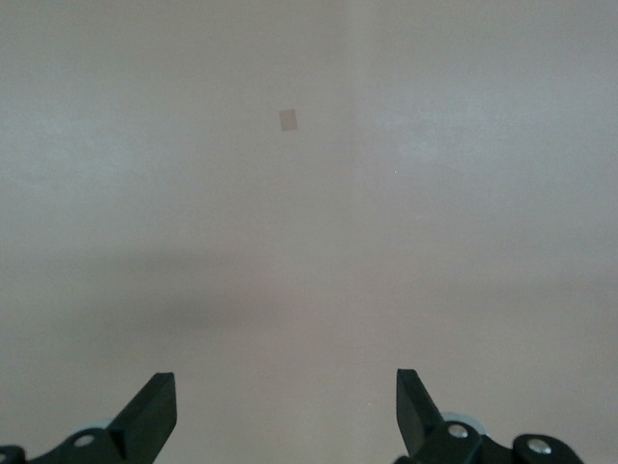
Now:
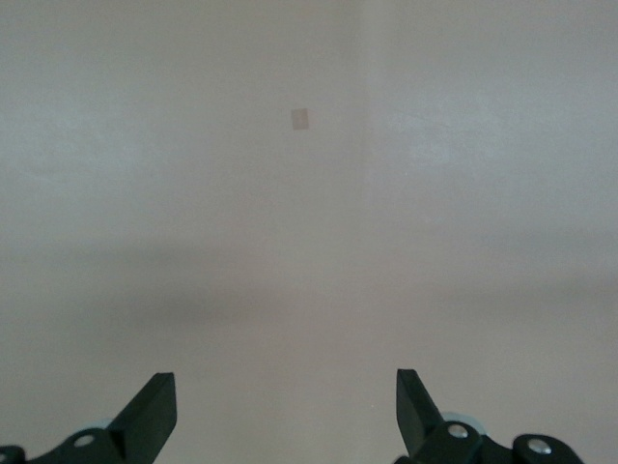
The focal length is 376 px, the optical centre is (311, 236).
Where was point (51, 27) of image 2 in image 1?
[40, 36]
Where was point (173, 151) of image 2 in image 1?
[163, 155]
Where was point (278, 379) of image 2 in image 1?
[274, 381]
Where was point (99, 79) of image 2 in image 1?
[89, 86]
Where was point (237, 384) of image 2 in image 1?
[232, 386]
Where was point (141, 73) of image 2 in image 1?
[129, 80]
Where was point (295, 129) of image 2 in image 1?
[284, 130]
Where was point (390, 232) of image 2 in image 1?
[381, 230]
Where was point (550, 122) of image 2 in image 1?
[538, 116]
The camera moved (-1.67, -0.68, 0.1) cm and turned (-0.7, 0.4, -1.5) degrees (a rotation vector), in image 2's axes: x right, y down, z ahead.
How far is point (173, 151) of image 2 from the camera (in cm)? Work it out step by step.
Same point in image 1: (163, 155)
Lens distortion: small
Without the rotation = (163, 155) rotated by (0.7, -0.4, 1.5) degrees = (162, 146)
Disparity in x = 162 - 173 = -11 px
Pixels from centre = 162 - 311 = -149 px
Depth = (focal length × move right - pixels from centre × move ahead) / disparity = (376 × (-1.67) - (-149) × 0.1) / (-11) = (-627.92 - (-14.9)) / (-11) = -613.02 / (-11) = 55.7 cm
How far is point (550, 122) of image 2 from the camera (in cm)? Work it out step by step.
Same point in image 1: (538, 116)
Lens distortion: small
Without the rotation = (538, 116) rotated by (0.7, -0.4, 1.5) degrees = (538, 117)
Disparity in x = 538 - 550 = -12 px
Pixels from centre = 538 - 311 = 227 px
Depth = (focal length × move right - pixels from centre × move ahead) / disparity = (376 × (-1.67) - 227 × 0.1) / (-12) = (-627.92 - 22.7) / (-12) = -650.62 / (-12) = 54.2 cm
